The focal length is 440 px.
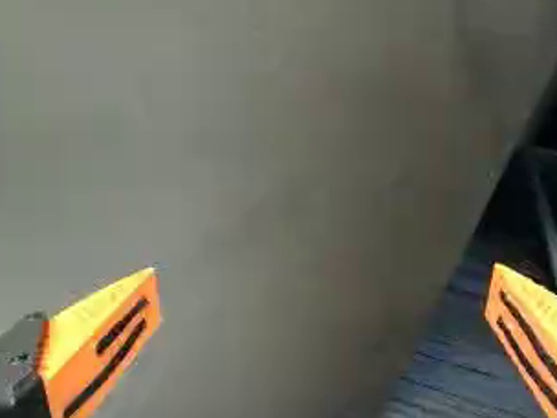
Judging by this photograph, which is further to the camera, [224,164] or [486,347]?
[486,347]

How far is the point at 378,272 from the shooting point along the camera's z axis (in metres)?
0.591

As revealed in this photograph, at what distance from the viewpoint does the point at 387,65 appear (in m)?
0.375

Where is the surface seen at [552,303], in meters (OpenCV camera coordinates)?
(0.093, 0.032, 0.144)

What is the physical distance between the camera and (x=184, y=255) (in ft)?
1.455

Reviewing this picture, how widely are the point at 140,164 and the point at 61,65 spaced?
0.094m

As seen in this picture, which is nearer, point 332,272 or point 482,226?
point 332,272

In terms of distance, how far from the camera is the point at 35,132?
1.046 feet

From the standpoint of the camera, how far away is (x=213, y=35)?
1.024 feet

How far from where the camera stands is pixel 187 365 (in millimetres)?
565

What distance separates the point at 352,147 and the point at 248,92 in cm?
12.7

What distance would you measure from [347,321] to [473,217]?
0.234 metres

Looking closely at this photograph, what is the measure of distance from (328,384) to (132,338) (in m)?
0.647

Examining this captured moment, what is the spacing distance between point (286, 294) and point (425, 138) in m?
0.249

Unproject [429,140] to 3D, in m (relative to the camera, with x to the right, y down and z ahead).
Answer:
(0.162, -0.074, 0.456)

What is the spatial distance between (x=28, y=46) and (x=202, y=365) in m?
0.425

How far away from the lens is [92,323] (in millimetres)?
147

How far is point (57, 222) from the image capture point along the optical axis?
0.374 metres

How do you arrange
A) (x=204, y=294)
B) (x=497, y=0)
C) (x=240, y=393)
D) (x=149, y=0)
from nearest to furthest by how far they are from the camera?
(x=149, y=0) → (x=497, y=0) → (x=204, y=294) → (x=240, y=393)

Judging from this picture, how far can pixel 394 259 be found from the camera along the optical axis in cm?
58.5

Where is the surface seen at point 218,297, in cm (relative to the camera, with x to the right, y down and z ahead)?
(-6.5, 9.8, 50.5)

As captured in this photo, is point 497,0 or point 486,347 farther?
point 486,347

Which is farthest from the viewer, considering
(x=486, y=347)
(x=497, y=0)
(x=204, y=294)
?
(x=486, y=347)
